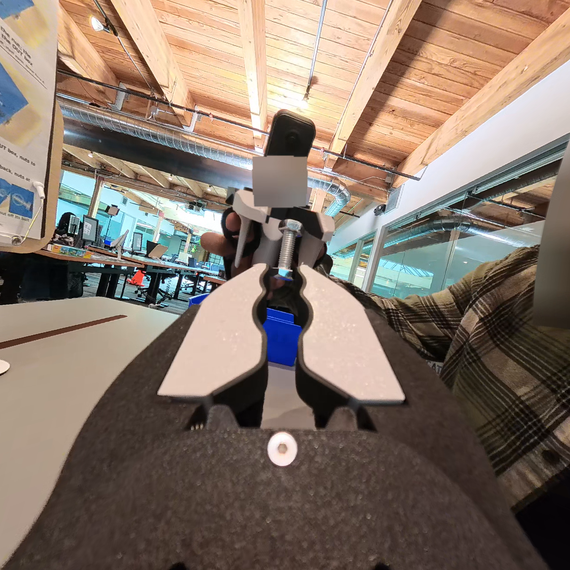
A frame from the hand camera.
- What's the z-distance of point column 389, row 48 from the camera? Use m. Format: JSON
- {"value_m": 2.06}
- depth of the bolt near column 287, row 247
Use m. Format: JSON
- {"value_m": 0.14}
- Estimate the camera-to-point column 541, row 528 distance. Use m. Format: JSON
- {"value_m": 0.22}
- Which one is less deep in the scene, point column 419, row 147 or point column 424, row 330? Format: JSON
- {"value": "point column 424, row 330"}
